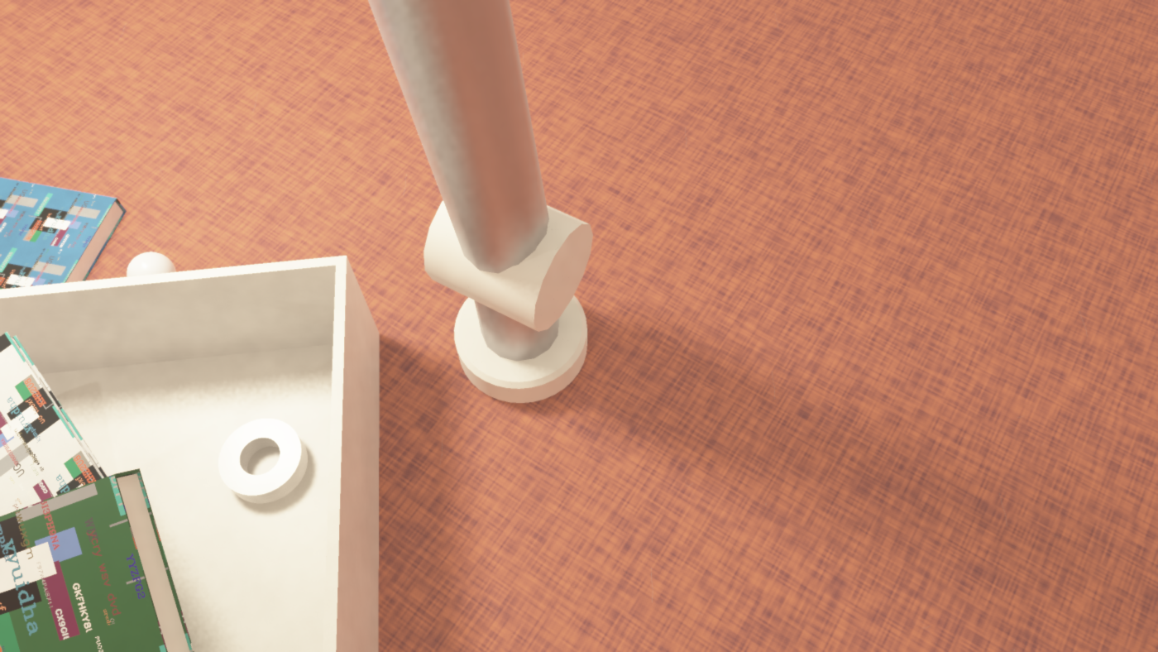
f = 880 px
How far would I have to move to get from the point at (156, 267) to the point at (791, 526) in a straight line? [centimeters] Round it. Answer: 58
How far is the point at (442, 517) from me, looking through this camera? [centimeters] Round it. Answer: 69
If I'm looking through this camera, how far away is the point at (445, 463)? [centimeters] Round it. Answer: 71
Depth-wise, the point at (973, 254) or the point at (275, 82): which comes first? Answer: point at (973, 254)
